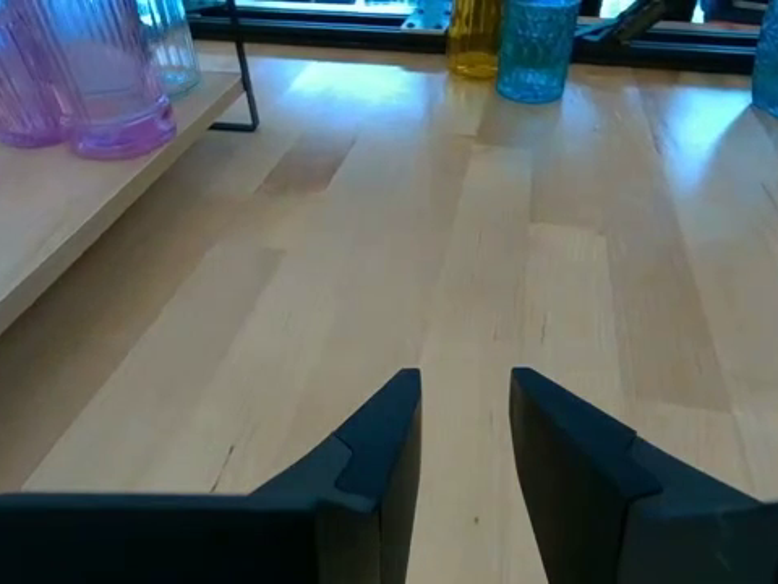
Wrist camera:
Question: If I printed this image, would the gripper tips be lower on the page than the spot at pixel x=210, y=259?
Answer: yes

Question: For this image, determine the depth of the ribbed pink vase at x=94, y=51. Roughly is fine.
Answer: around 28 cm

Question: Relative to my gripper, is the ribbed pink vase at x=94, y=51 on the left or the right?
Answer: left

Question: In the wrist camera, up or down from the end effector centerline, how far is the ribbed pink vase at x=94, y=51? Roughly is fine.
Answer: 8 cm up

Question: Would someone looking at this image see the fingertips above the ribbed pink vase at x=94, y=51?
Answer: no

